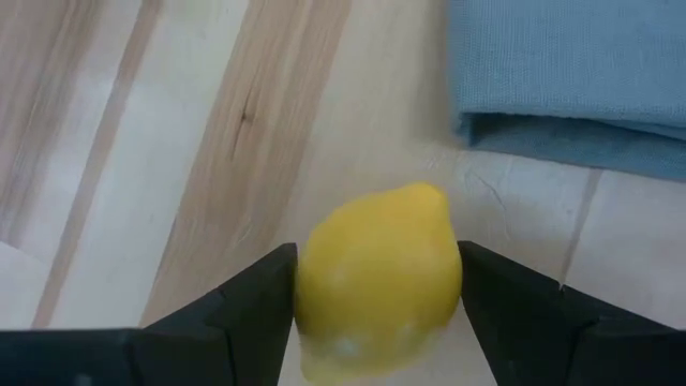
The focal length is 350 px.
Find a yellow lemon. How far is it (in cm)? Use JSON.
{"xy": [374, 272], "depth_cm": 7.5}
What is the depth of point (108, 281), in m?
0.133
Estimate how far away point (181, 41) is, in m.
0.133
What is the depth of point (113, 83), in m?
0.137
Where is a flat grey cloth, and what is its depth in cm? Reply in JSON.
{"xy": [567, 74], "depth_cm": 8.5}
